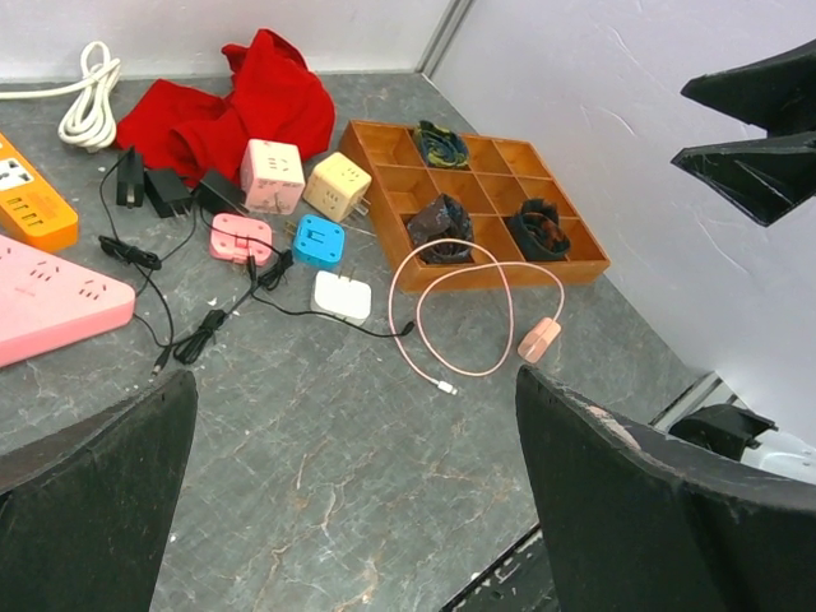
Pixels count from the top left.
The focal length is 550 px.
The span of the black adapter @ x=170, y=196 from edge to edge is 0.042 metres.
A grasp on the blue plug @ x=319, y=235 requires a jaw opening of about 0.056 metres.
